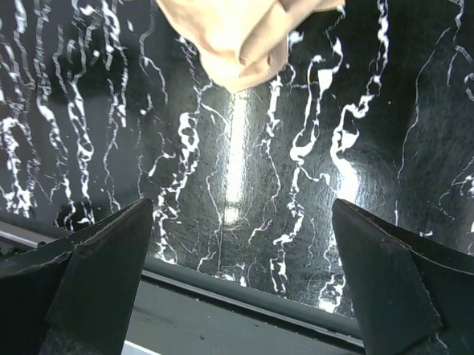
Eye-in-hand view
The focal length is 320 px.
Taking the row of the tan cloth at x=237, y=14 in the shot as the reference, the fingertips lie below it.
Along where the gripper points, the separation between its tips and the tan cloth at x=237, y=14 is 6.8 inches.
